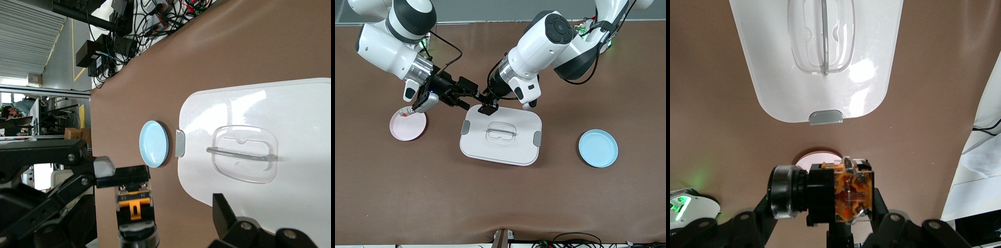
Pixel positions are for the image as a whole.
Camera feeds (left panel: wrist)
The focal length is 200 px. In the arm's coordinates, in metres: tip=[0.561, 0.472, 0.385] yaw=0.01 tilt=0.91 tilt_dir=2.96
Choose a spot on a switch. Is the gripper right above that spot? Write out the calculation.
Switch: at (133, 203)
Where the gripper would land: (275, 165)
Gap right in the image ~ -0.043 m
Gap up in the image ~ -0.018 m
Image right, in the arm's axes = (cos(yaw), sin(yaw)) = (cos(0.01), sin(0.01)) = (1.000, 0.010)
Image up, in the arm's axes = (-sin(yaw), cos(yaw)) = (-0.010, 1.000)
Move = gap right * image right + gap up * image up = -0.043 * (1.000, 0.010) + (-0.018) * (-0.010, 1.000) = (-0.043, -0.018) m
Target = tip + move = (0.561, 0.472) + (-0.043, -0.018) = (0.518, 0.454) m
Length of the move = sqrt((-0.043)**2 + (-0.018)**2) = 0.047 m
Lined up (within 0.02 m)? 0.047 >= 0.02, so no
